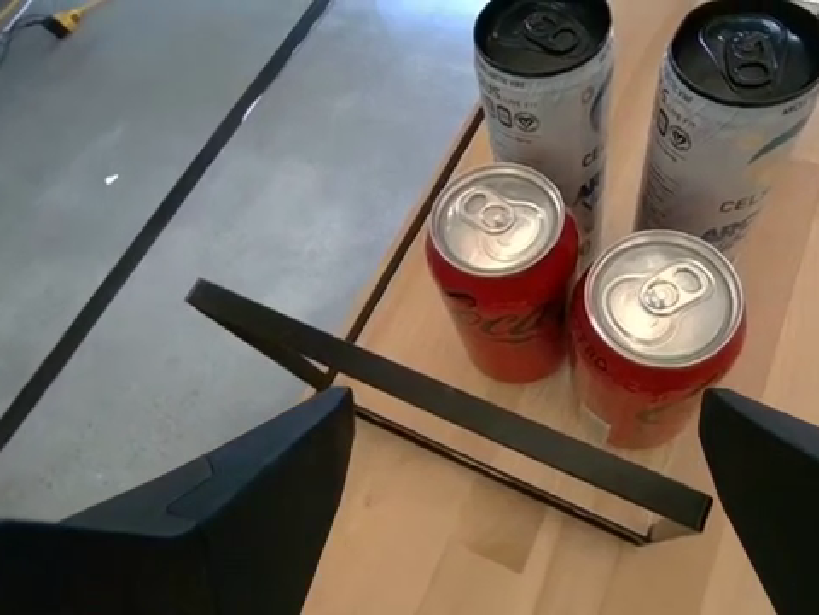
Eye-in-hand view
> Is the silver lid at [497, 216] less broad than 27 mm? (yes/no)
No
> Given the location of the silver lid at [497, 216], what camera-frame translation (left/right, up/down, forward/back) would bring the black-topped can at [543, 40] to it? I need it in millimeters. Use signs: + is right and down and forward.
[-18, 68, 8]
